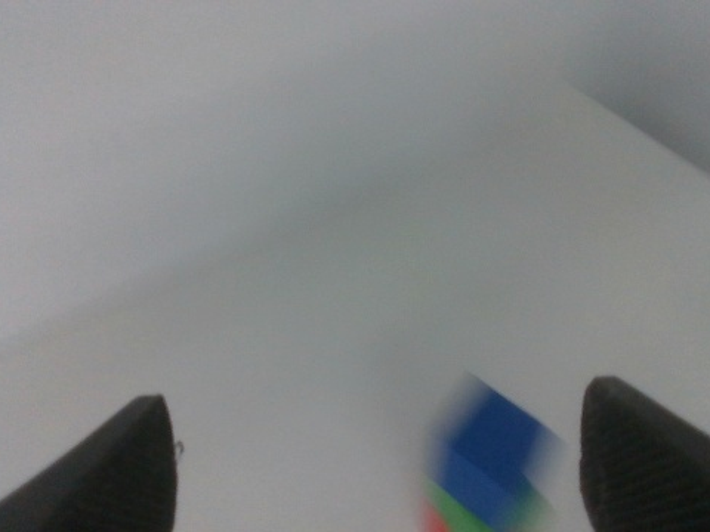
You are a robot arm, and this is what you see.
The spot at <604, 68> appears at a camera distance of 91.7 centimeters.
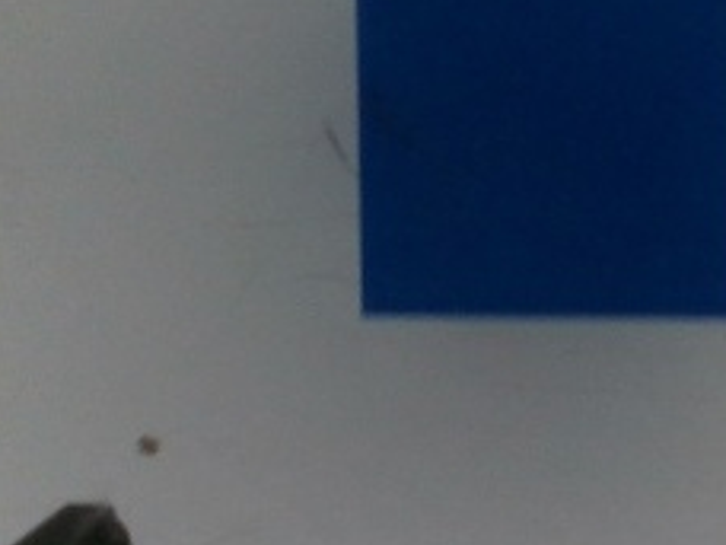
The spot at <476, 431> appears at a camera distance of 24.4 centimeters.
